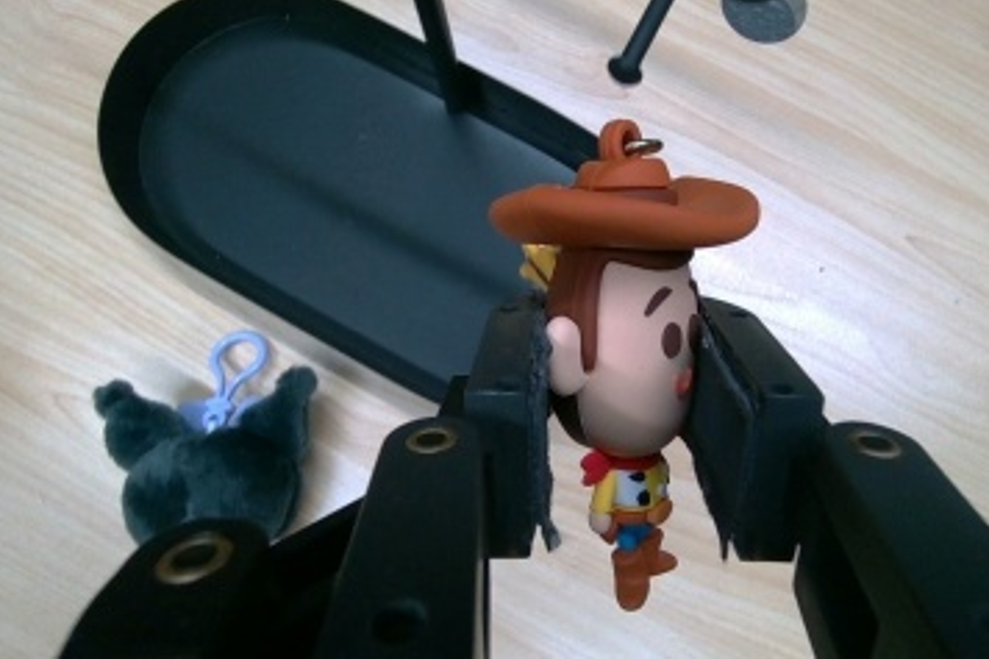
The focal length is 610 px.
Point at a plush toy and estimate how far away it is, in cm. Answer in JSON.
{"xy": [206, 454], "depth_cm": 26.0}
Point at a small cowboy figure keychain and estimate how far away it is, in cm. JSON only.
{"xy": [612, 232], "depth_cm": 8.4}
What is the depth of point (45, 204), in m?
0.32
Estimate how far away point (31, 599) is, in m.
0.29
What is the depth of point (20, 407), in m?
0.30
